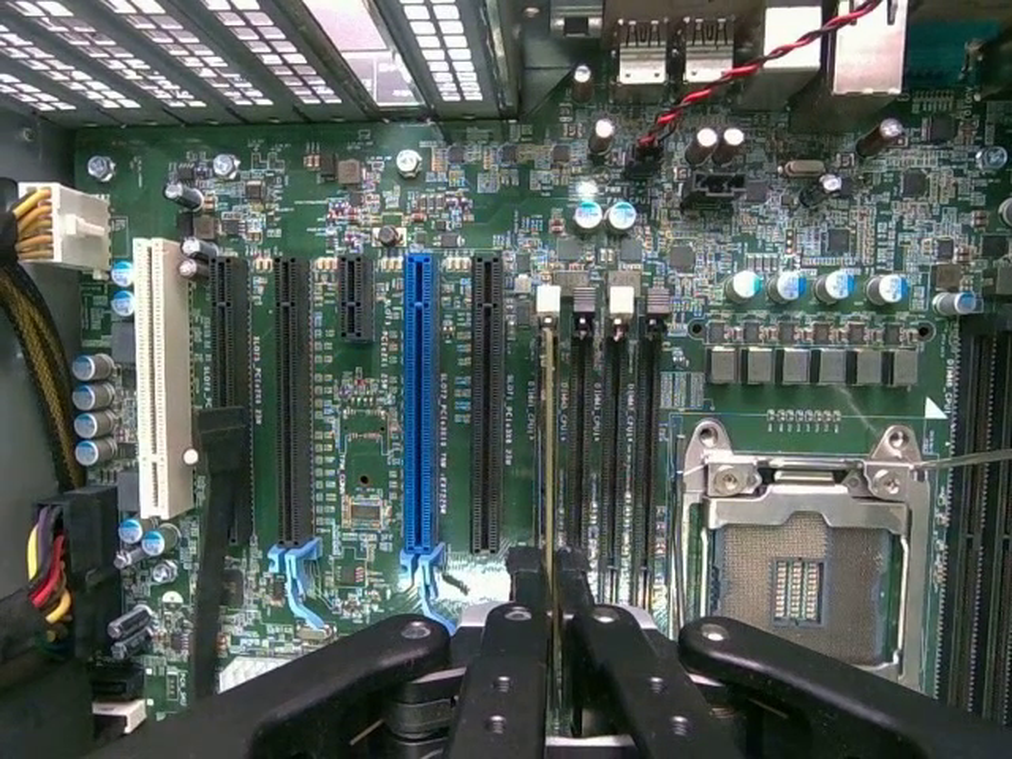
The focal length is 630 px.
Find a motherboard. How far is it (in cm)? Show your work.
Pixel: (497, 336)
Edges: (111, 408), (958, 382)
Size in pixels = √((958 - 111)² + (408 - 382)²) = 847 px
Real size ≈ 26.8 cm
Distance from the camera = focal length × real size / size in pixels = 630 × 26.8 / 847 = 19.9 cm
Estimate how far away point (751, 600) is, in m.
0.19
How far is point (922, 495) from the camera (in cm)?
18.6
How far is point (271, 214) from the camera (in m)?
0.20
